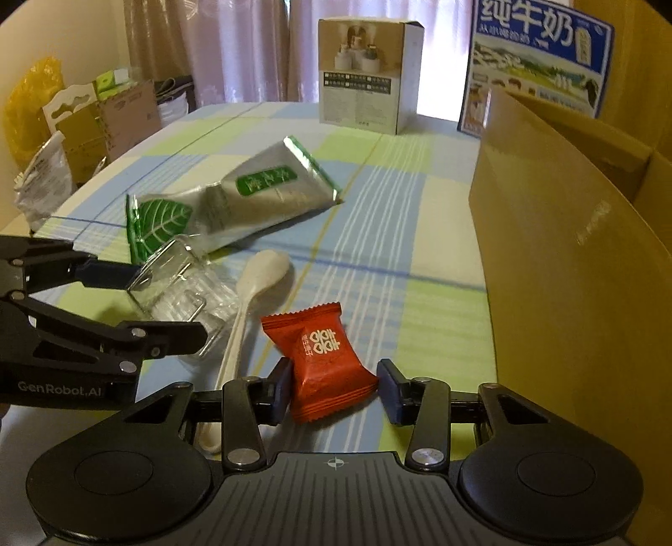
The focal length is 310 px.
### Tell me if the spot at <276, 118> is farther away than the spot at <120, 518>. (yes/no)
yes

### Work out how far the spot at <88, 329> is from the camera's viewpoint. Tell me briefly.
3.8 in.

### Please tell me the depth of the spot at <200, 292> as seen from the camera. Tell me briefly.
7.0 in from the camera.

### I'd like the distance from the camera to the spot at <571, 223>. Tell me briefly.
Close to 3.8 in.

### How far away from the viewer does the spot at <344, 40> sit? Answer in a sentence.
The depth is 13.6 in.

### Is the spot at <595, 190> less than 8 in away from where the picture was taken? (yes/no)
yes

### Between the spot at <120, 518> and the spot at <88, 329>, what's the distance? Tell me briefly.
Approximately 3.6 in.

